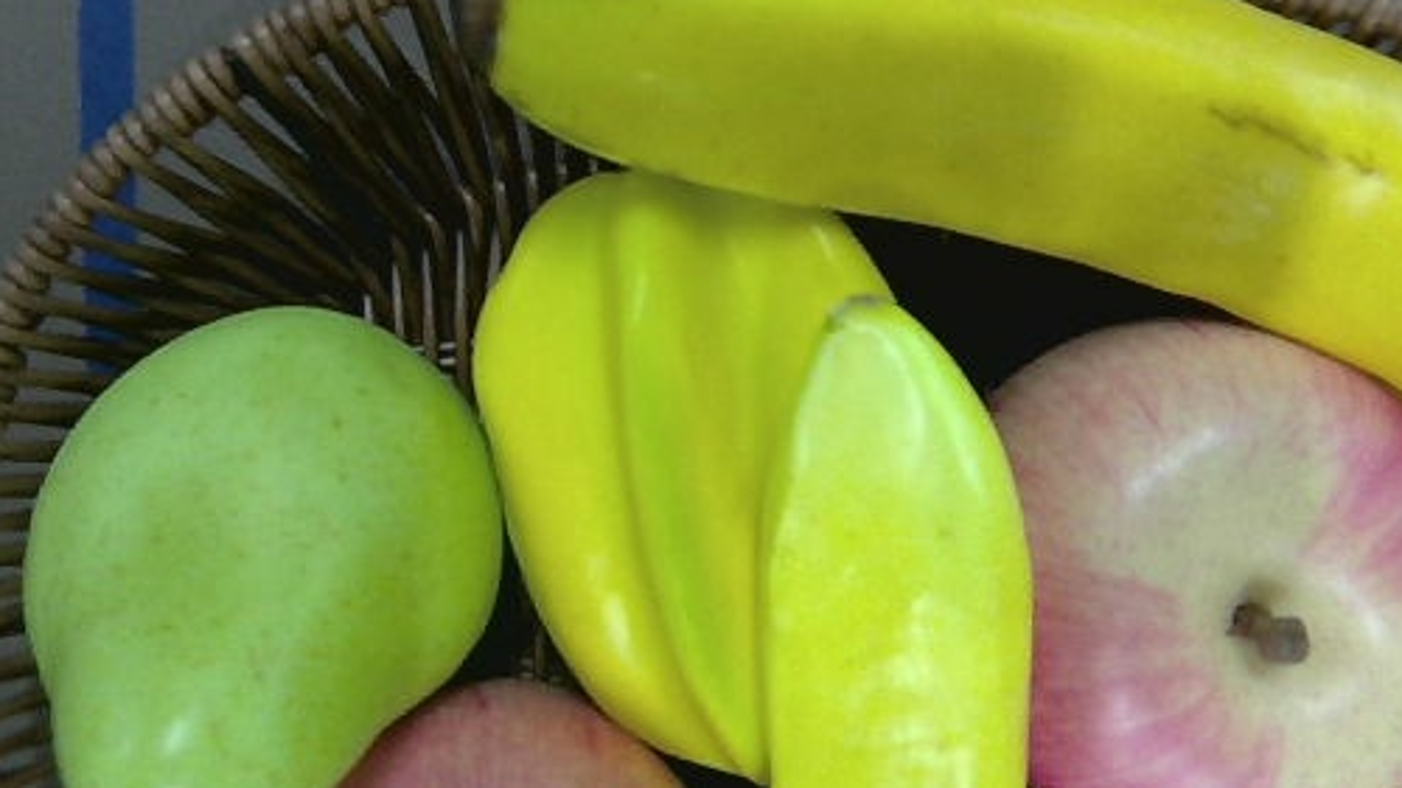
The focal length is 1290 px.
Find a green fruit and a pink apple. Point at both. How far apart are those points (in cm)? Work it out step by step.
Green fruit: at (267, 531), depth: about 17.4 cm
Pink apple: at (1266, 556), depth: about 17.9 cm
Offset across the image: about 13.7 cm
Depth offset = 17.9 - 17.4 = 0.5 cm
Distance = sqrt(offset across the image^2 + depth offset^2) = sqrt(13.7^2 + 0.5^2) = 13.7 cm
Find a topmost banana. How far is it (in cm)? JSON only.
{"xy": [1027, 93], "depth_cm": 16.7}
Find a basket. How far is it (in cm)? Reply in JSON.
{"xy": [323, 164], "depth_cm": 21.8}
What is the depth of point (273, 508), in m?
0.175
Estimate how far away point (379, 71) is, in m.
0.211
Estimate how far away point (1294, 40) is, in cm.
17.0
